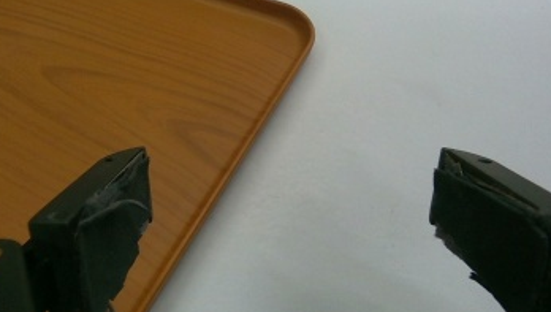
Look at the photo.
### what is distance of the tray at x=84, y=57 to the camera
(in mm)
Around 224 millimetres

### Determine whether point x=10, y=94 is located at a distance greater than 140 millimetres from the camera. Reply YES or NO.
YES

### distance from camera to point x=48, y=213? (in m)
Around 0.064 metres

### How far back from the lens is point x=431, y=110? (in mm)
Around 215 millimetres

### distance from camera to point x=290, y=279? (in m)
Around 0.158 metres

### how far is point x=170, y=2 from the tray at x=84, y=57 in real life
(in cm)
Around 7.8 centimetres

